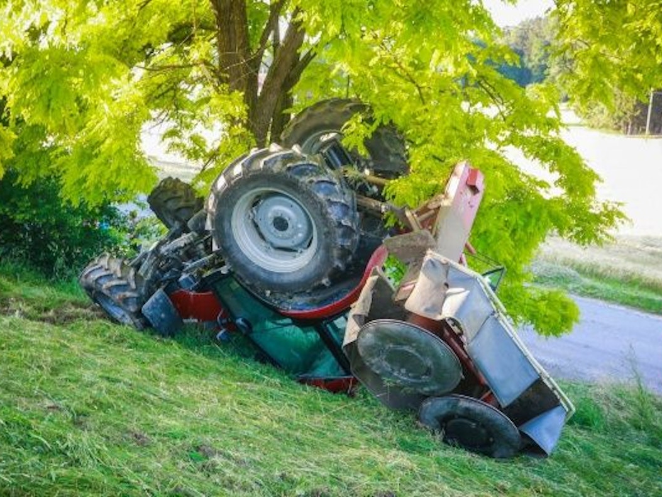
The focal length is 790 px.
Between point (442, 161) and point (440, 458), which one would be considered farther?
point (442, 161)

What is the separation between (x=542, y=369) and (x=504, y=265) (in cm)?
240

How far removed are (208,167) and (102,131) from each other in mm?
1627

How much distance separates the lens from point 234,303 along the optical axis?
6670 mm

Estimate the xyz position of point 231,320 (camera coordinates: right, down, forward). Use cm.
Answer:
(-86, 62, 676)

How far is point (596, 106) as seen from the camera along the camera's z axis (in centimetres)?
873

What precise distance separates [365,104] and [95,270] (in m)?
2.99

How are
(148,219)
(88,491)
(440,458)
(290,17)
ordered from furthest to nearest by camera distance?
(148,219) → (290,17) → (440,458) → (88,491)

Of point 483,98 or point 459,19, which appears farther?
point 483,98

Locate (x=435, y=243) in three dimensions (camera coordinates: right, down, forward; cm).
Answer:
(72, -4, 540)

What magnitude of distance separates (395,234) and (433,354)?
1801mm

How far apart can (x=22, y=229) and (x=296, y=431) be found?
7.81m

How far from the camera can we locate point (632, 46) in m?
7.36

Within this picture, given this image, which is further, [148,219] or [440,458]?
[148,219]

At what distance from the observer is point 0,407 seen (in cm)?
371

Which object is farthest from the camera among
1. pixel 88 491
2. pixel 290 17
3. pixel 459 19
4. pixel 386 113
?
pixel 290 17

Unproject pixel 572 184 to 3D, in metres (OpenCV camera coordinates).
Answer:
(2.39, -0.63, 7.81)

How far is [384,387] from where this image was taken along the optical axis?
208 inches

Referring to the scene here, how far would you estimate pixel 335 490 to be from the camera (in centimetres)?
382

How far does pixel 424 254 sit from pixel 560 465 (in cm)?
174

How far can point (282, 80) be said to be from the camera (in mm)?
9075

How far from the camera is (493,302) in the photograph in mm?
4882

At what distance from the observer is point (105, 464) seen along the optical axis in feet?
11.2
